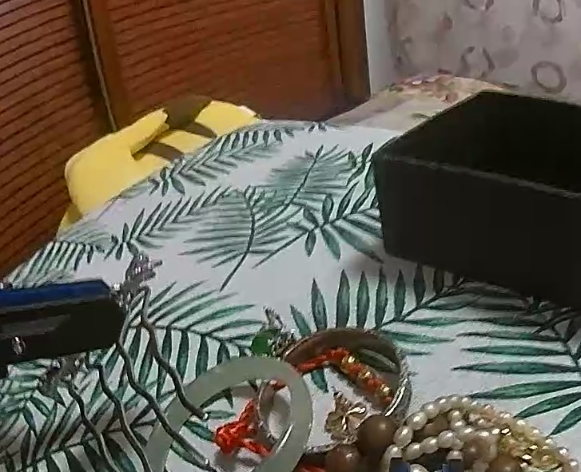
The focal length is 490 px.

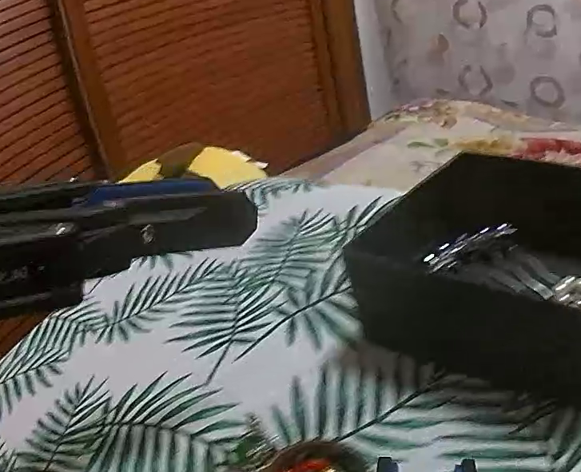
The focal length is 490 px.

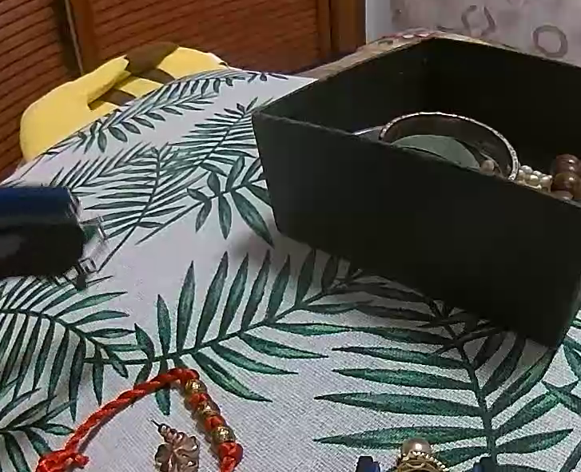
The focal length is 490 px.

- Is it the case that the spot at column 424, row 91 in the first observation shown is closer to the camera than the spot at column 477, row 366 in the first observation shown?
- No.
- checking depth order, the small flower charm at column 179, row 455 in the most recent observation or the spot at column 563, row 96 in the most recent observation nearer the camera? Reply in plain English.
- That would be the small flower charm at column 179, row 455 in the most recent observation.
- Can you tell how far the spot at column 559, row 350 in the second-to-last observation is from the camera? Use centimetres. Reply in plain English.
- 16.0 cm.
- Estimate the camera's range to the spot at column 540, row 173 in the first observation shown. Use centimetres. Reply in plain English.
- Maybe 28.1 cm.
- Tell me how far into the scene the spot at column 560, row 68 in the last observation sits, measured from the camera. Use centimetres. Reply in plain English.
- Roughly 20.0 cm from the viewpoint.
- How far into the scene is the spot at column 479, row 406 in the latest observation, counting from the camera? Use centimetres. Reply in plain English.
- It's 12.8 cm away.
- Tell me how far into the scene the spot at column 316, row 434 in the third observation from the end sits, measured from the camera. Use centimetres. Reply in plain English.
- 16.8 cm from the camera.
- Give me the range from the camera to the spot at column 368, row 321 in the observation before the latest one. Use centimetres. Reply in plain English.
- 23.5 cm, roughly.
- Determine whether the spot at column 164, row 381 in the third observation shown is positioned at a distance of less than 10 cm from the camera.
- No.
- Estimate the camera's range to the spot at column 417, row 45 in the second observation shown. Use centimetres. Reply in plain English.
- I'd estimate 213.9 cm.
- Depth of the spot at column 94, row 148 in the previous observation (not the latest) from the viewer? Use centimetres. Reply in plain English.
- Looks like 93.1 cm.
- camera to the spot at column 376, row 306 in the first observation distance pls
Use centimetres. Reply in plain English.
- It's roughly 22.1 cm from the lens.
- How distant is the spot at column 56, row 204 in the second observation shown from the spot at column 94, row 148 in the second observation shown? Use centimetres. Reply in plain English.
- My estimate is 82.8 cm.
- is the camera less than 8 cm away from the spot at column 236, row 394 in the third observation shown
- No.
